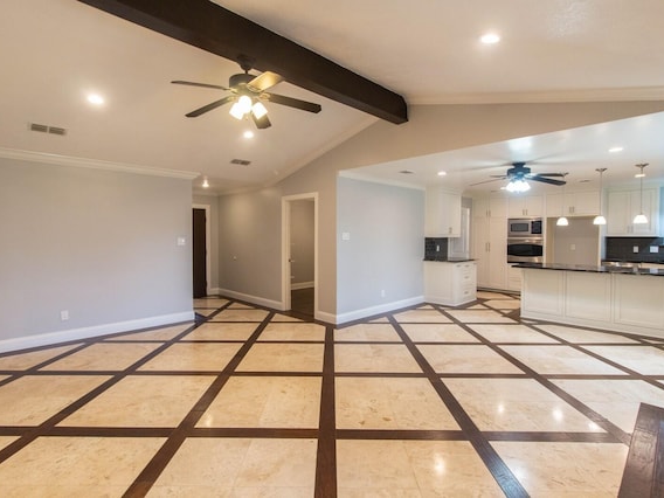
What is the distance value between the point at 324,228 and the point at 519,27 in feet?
12.2

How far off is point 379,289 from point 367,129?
8.96 feet

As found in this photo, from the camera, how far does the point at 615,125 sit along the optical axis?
10.4ft

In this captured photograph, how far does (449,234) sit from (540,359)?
3.48 m

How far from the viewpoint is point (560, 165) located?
4.93 metres

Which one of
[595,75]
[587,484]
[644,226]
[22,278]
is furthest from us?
[644,226]

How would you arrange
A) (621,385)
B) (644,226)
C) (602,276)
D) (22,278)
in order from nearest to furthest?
(621,385)
(22,278)
(602,276)
(644,226)

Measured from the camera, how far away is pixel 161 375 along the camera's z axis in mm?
3365

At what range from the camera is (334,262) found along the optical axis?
17.3 ft

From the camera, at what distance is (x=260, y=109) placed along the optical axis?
271 centimetres

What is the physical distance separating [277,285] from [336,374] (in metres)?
3.13

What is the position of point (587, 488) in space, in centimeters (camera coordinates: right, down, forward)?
(143, 134, 192)

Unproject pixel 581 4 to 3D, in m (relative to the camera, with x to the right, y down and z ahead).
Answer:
(1.32, -1.30, 1.83)

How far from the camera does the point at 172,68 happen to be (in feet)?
9.88

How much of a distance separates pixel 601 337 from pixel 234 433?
4.97m

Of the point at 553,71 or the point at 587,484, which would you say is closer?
the point at 587,484

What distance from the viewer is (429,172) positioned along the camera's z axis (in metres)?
5.30

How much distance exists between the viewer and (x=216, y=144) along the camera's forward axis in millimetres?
4632

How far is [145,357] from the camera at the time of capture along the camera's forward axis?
12.7 ft

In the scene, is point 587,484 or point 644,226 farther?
point 644,226

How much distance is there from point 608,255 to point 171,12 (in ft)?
28.4

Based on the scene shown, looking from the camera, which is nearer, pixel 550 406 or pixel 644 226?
pixel 550 406

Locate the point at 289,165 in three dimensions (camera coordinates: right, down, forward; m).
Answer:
(-0.74, -1.44, 5.77)
